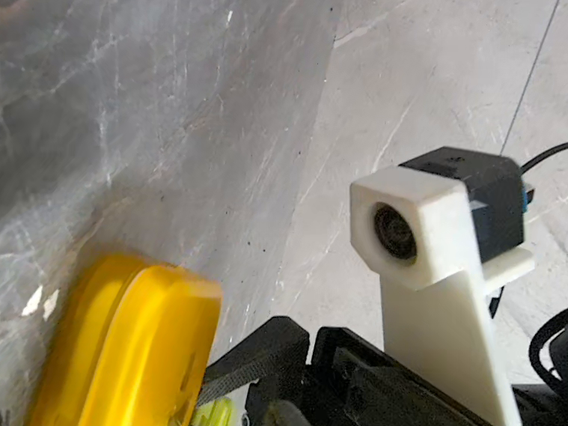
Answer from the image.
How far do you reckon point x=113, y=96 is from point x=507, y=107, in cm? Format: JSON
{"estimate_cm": 54.0}
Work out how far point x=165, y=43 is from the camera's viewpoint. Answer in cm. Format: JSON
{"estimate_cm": 11.8}
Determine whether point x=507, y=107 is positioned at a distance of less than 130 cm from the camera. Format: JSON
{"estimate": true}
